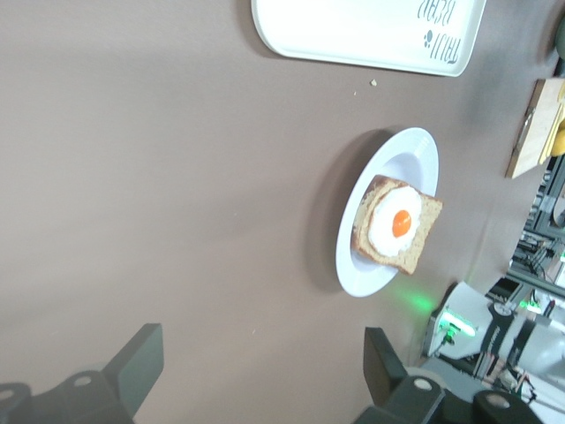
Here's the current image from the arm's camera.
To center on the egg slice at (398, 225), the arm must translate right.
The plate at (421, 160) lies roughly 35.2 centimetres from the fingertips.
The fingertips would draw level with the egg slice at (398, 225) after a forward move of 26.0 centimetres.
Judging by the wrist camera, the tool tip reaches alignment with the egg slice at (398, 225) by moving up.
